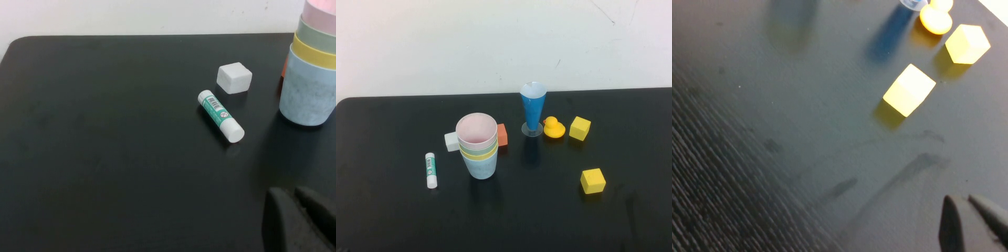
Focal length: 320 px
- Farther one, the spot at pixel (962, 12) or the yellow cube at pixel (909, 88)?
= spot at pixel (962, 12)
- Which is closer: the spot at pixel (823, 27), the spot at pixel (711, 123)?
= spot at pixel (711, 123)
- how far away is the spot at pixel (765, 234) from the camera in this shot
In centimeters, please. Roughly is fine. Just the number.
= 26
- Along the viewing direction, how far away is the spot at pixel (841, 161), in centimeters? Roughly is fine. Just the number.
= 32
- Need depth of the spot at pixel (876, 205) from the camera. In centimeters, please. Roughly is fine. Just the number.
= 31
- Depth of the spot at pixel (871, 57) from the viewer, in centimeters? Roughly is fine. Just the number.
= 41
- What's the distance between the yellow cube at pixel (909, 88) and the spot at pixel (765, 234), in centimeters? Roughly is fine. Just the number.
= 20
